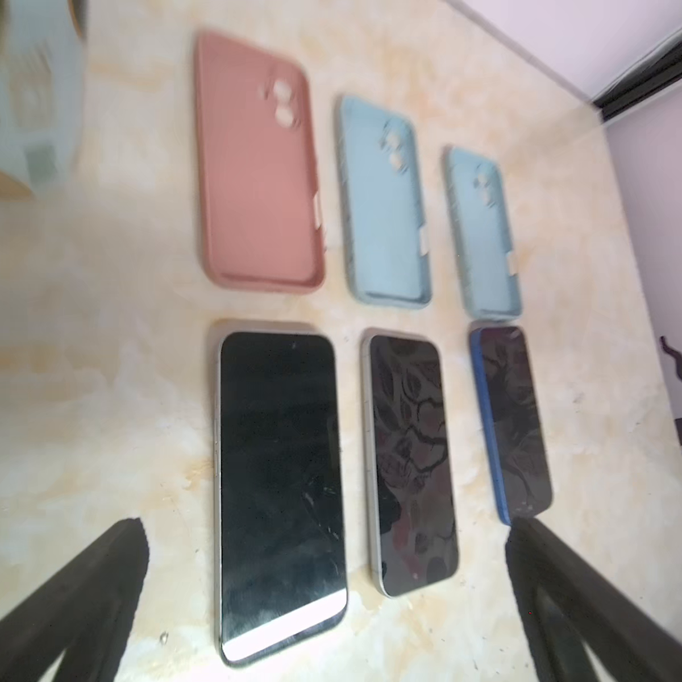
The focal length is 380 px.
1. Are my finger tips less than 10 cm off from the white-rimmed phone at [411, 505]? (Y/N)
N
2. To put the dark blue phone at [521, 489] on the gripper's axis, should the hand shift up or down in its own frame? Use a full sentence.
In the gripper frame, pointing straight at the dark blue phone at [521, 489] requires the gripper to move down.
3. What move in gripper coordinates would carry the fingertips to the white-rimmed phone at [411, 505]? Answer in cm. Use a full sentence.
The fingertips will meet the white-rimmed phone at [411, 505] after a gripper-frame move of 5.6 cm right, 11.6 cm down and 10.6 cm forward.
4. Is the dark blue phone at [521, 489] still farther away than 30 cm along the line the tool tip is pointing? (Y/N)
N
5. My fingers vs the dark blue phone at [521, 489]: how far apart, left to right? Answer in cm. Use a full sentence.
The sideways correction needed to align the end effector with the dark blue phone at [521, 489] is 16.1 cm right.
